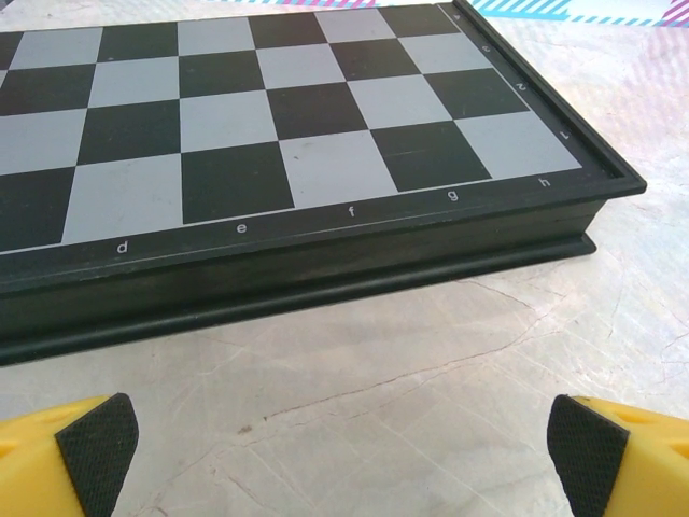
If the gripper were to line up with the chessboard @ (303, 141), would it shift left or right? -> left
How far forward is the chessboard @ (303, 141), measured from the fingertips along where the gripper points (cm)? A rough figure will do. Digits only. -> 11
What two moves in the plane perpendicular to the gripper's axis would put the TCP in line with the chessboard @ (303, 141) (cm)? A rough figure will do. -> 2 to the left; 4 up
